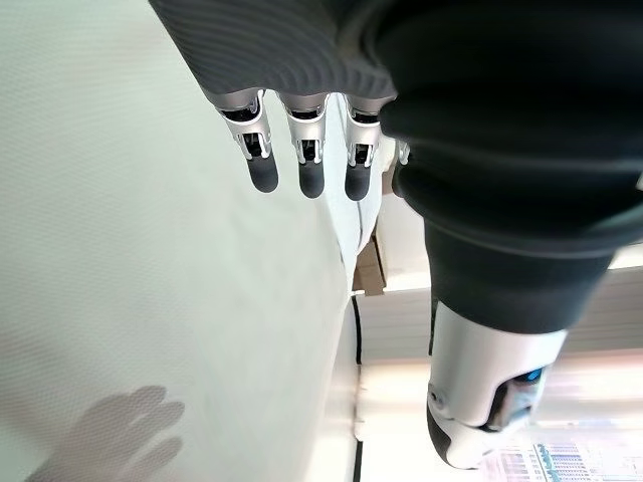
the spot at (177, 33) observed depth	7.2 centimeters.
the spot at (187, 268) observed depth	26.7 centimeters.
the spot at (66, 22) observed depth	19.4 centimeters.
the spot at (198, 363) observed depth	28.0 centimeters.
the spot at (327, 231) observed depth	59.5 centimeters.
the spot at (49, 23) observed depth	18.6 centimeters.
